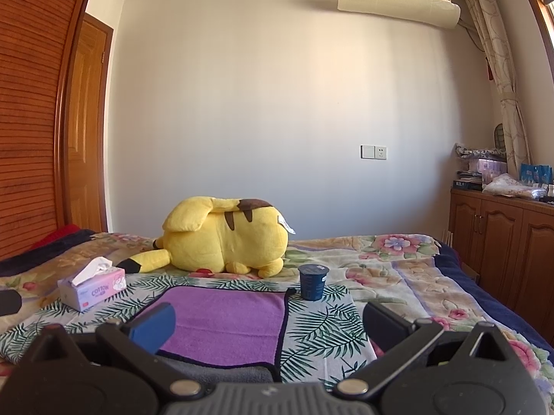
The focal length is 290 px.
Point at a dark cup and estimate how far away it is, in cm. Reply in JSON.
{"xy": [312, 281], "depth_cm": 59.5}
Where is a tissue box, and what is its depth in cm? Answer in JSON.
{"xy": [92, 288], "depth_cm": 52.1}
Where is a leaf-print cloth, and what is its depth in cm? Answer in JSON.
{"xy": [318, 331], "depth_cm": 48.1}
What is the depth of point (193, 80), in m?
1.693
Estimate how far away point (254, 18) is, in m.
1.548
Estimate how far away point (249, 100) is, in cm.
169.4
